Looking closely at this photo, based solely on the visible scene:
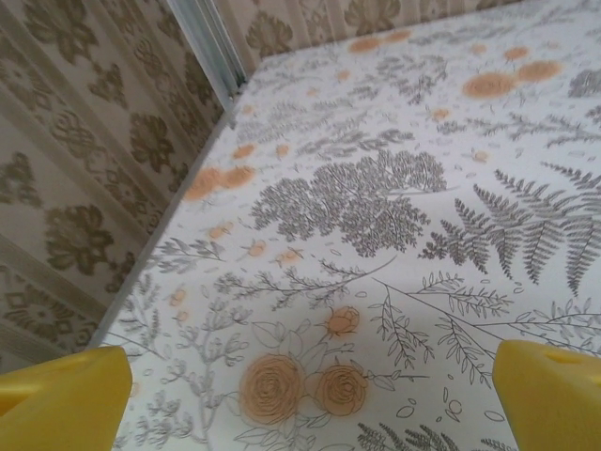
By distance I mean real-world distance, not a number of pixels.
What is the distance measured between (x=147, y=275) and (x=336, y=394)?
7.36 inches

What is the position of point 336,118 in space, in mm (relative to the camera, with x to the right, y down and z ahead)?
(33, -106, 362)

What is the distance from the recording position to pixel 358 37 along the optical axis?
0.468 metres

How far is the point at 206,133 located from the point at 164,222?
20.1 centimetres

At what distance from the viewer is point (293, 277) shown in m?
0.254

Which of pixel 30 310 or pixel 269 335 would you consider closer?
pixel 269 335

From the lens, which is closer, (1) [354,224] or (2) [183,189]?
(1) [354,224]

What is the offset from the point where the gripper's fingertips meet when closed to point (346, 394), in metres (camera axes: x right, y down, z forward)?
(0.021, 0.055, 0.099)

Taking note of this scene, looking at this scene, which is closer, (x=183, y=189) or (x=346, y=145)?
(x=346, y=145)

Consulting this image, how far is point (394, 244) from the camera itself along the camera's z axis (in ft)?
0.802

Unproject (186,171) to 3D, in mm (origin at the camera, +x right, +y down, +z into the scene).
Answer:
(-153, -71, 476)

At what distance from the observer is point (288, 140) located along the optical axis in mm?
364

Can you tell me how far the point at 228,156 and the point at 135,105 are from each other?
12.7 cm

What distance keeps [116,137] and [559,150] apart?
39.6 centimetres

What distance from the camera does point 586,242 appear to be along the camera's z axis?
205 millimetres

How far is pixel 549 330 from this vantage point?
0.598 feet

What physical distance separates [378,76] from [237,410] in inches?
13.53

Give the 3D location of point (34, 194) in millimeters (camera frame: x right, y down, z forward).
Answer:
(-224, -26, 301)

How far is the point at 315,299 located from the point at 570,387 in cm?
17.6

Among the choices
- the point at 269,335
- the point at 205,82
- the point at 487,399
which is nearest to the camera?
the point at 487,399

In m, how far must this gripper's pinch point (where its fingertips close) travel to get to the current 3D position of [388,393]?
0.114

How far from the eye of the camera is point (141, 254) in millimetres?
385

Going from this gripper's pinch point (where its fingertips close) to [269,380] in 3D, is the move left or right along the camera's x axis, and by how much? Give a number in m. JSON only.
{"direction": "left", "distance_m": 0.022}

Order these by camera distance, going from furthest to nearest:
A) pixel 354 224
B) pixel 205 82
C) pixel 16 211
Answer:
pixel 205 82, pixel 16 211, pixel 354 224

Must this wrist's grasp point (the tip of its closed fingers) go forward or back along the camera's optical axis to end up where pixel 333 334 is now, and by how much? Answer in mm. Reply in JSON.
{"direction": "forward", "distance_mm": 124}

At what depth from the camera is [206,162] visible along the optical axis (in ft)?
1.269

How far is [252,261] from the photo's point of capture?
27.5 cm
